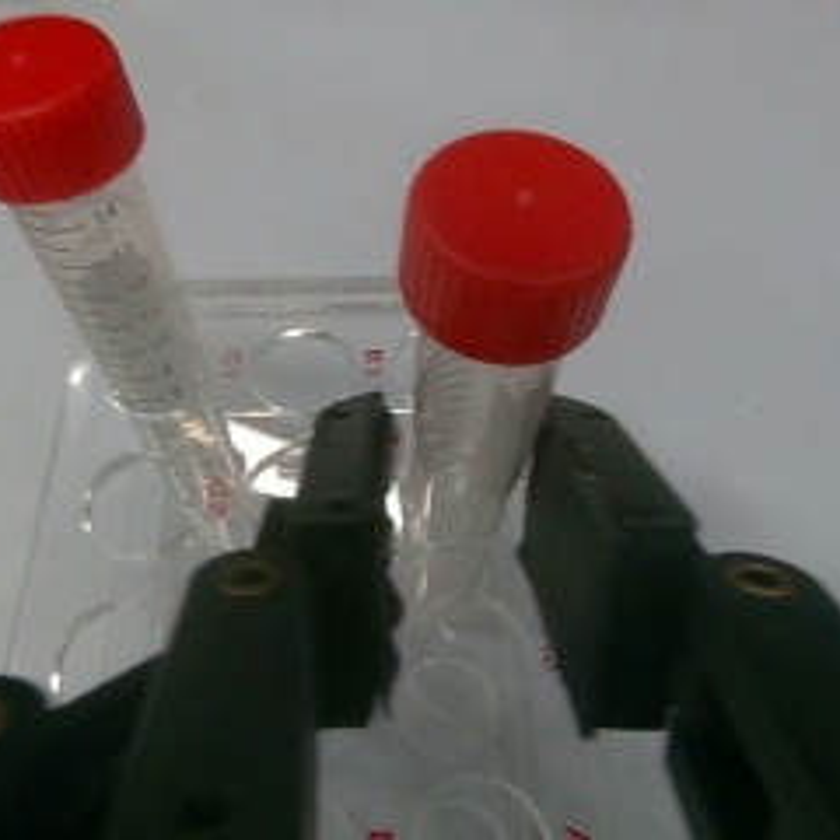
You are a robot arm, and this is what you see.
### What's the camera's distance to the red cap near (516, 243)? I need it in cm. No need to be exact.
~5 centimeters

